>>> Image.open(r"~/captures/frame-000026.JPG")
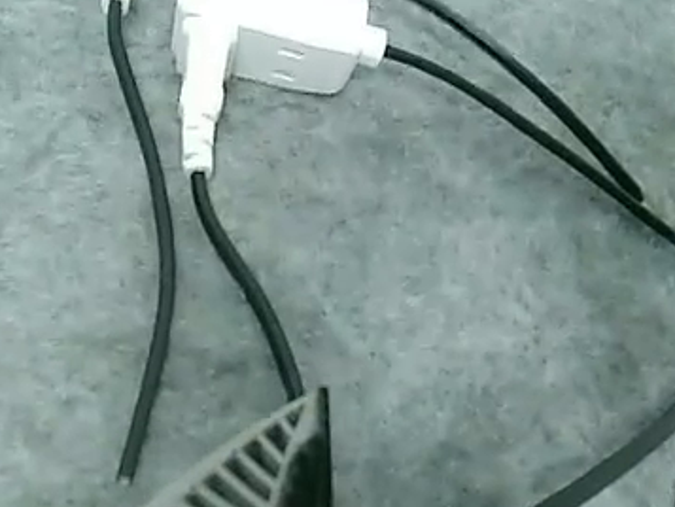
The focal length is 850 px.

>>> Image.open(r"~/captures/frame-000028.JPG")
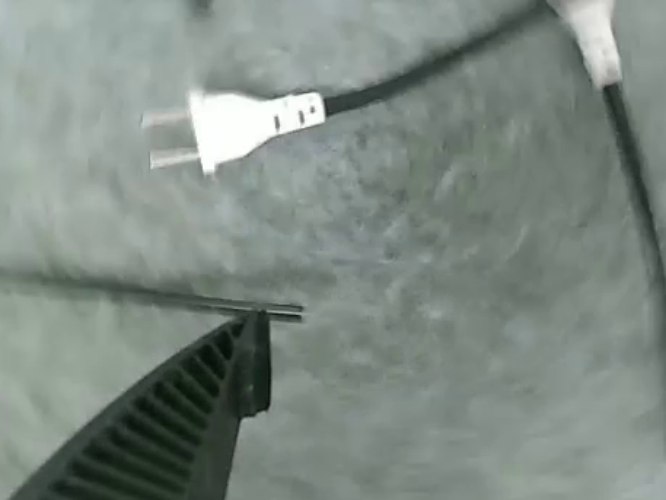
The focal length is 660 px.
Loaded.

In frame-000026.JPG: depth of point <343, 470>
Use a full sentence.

The estimated depth of point <343, 470> from the camera is 19.7 centimeters.

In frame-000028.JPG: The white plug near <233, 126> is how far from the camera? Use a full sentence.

Seen from the camera, the white plug near <233, 126> lies at a depth of 20.1 centimeters.

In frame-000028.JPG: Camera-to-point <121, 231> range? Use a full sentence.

Relative to the camera, point <121, 231> sits at a depth of 20.1 centimeters.

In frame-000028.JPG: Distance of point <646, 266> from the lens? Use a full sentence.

Seen from the camera, point <646, 266> lies at a depth of 21.6 centimeters.

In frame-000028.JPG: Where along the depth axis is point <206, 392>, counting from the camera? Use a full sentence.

The depth of point <206, 392> is 10.9 centimeters.

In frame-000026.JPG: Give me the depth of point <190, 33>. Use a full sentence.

Point <190, 33> sits 23.0 centimeters from the camera.

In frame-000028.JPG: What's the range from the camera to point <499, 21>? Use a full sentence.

Point <499, 21> sits 20.5 centimeters from the camera.

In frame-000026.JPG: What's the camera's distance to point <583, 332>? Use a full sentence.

The camera's distance to point <583, 332> comes out to 24.0 centimeters.

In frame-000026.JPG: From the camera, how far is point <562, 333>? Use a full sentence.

Measured from the camera, point <562, 333> is 23.7 centimeters away.

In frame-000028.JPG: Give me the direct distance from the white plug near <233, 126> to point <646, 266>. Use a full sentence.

The distance from the white plug near <233, 126> to point <646, 266> is 14.0 centimeters.

